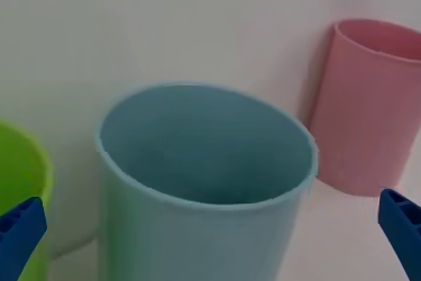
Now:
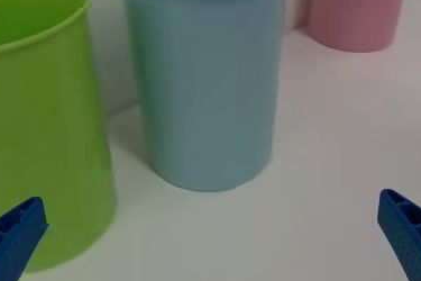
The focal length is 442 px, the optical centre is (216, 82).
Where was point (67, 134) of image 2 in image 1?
out of view
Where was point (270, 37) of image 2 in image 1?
[280, 243]
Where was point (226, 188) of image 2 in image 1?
out of view
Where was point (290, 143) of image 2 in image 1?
out of view
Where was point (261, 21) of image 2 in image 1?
[273, 232]
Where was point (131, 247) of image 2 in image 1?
out of view
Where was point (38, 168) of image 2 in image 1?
out of view
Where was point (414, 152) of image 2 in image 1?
out of view
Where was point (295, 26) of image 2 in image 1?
hidden
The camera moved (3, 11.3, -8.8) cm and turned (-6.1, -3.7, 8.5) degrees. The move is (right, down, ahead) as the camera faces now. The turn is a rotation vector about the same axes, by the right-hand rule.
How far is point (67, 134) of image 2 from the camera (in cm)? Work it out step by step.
In image 1: out of view, so can't triangulate
Depth by eye ≈ 34.9 cm
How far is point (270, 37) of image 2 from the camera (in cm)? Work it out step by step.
In image 1: (280, 243)
Lens distortion: small
Corrected for the turn = (280, 243) rotated by (6.1, 3.7, -8.5) degrees = (326, 180)
Shift in y = 180 - 37 = 143 px
Pixels from centre = 180 - 82 = 98 px
Depth = (focal length * move down - pixels from centre * move ahead) / shift = (442 * 11.3 - 98 * (-8.8)) / 143 = (4994.6 - (-862.4)) / 143 = 5857 / 143 = 41.0 cm
